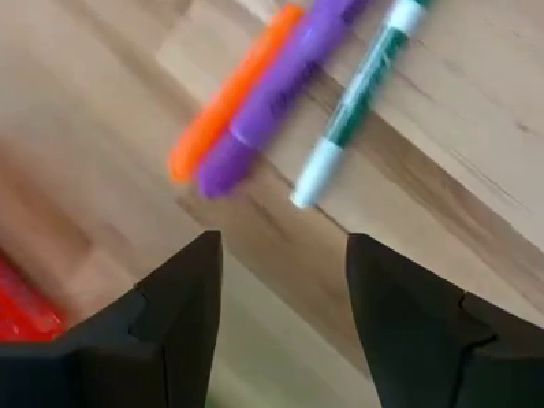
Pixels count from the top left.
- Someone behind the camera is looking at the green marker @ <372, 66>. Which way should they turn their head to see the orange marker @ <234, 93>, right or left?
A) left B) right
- A
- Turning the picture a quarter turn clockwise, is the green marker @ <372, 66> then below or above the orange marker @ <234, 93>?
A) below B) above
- A
